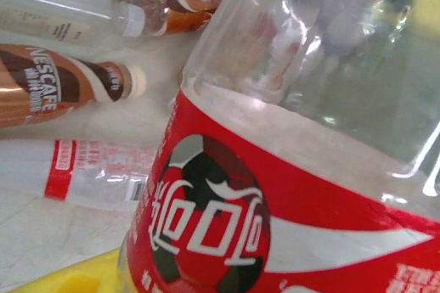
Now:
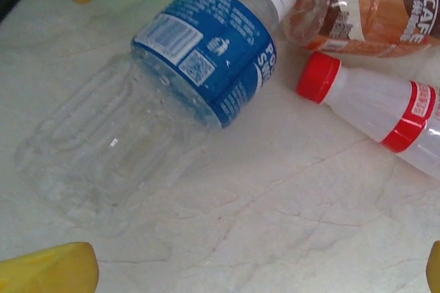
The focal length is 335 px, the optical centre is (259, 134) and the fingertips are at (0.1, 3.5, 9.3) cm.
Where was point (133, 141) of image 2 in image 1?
out of view
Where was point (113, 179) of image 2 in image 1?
out of view
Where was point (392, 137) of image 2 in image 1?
[49, 191]
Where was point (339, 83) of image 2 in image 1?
out of view
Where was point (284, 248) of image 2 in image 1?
out of view
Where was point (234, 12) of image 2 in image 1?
out of view
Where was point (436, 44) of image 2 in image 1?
[79, 105]
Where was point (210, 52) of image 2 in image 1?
out of view
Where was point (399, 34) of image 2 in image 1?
[27, 108]
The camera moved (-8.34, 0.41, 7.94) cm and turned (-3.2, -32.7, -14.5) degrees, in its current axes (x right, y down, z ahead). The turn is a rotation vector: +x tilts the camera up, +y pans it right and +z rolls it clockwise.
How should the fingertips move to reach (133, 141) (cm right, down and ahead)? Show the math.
In image 1: out of view, so can't triangulate
Depth by eye ≈ 19.4 cm
Right of the camera = (x - centre x) * depth / focal length = (133 - 259) * 19.4 / 335 = -7.3 cm
Down from the camera = (y - centre y) * depth / focal length = (141 - 134) * 19.4 / 335 = 0.4 cm
From the fingertips = (right, down, depth) - fingertips = (-7.3, 0.4, 19.4) - (0.1, 3.5, 9.3) = (-7.4, -3.1, 10.1) cm
Would closing now pinch that exact spot? no
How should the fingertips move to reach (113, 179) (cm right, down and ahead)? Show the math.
In image 1: out of view, so can't triangulate
Depth by eye ≈ 18.8 cm
Right of the camera = (x - centre x) * depth / focal length = (113 - 259) * 18.8 / 335 = -8.2 cm
Down from the camera = (y - centre y) * depth / focal length = (179 - 134) * 18.8 / 335 = 2.5 cm
From the fingertips = (right, down, depth) - fingertips = (-8.2, 2.5, 18.8) - (0.1, 3.5, 9.3) = (-8.3, -1.0, 9.5) cm
Would closing now pinch that exact spot? no
